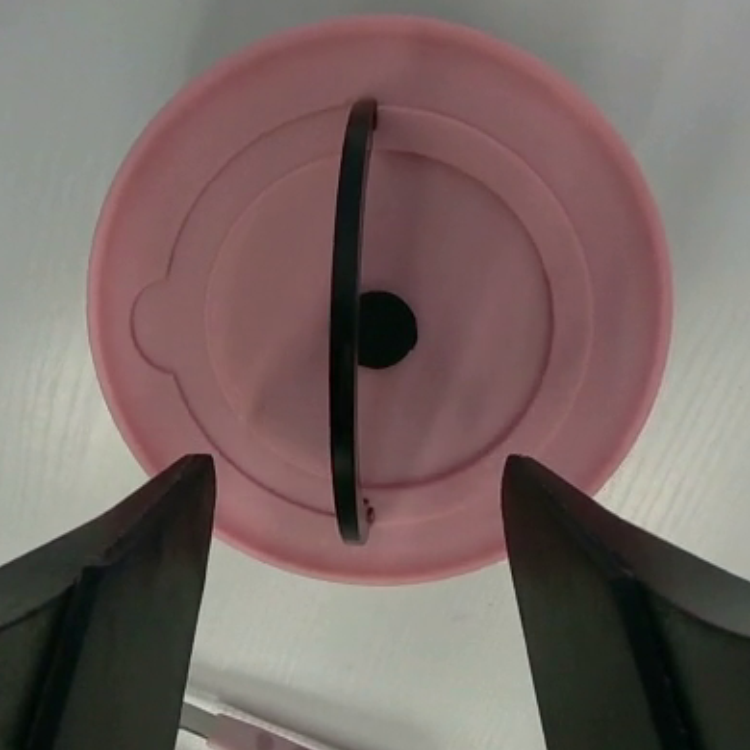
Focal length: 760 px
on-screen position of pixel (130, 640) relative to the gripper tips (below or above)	below
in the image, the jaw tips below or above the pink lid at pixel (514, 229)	below
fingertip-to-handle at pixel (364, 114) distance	6.8 centimeters
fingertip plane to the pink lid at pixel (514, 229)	3.8 centimeters
